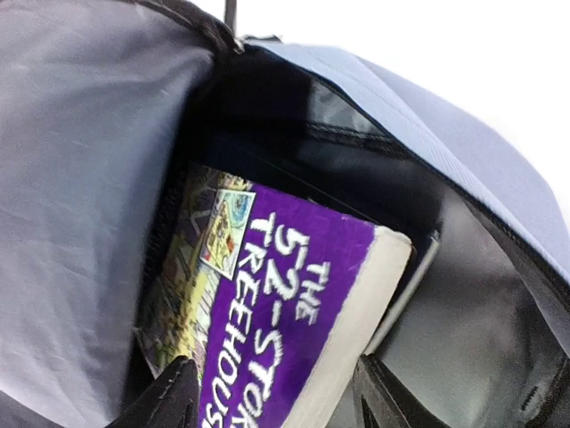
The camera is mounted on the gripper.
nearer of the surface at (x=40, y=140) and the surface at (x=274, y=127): The surface at (x=40, y=140)
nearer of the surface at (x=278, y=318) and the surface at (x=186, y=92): The surface at (x=278, y=318)
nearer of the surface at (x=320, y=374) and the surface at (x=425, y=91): The surface at (x=320, y=374)
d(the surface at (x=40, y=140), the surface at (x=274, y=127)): 17.3 cm
